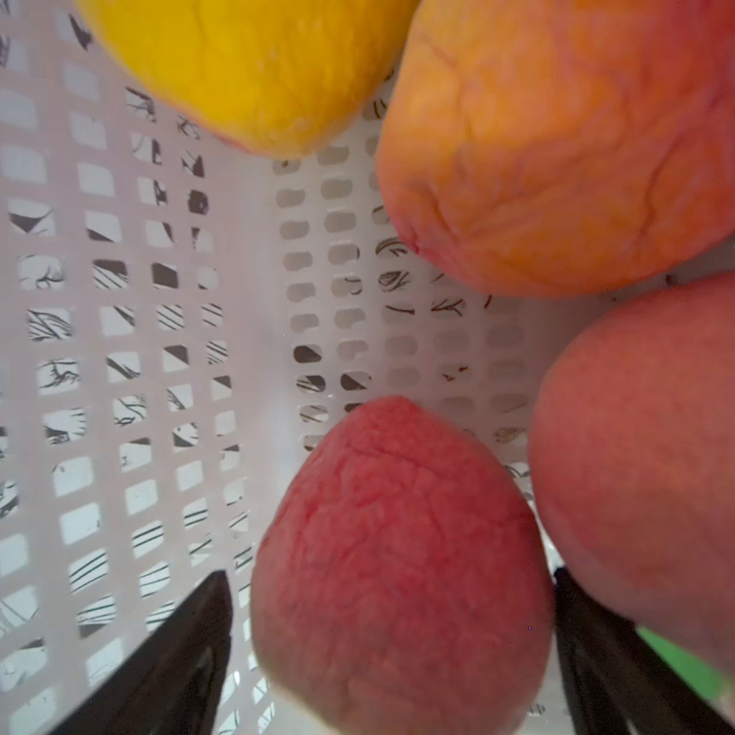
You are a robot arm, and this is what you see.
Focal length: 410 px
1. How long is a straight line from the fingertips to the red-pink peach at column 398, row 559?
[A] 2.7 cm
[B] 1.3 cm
[A]
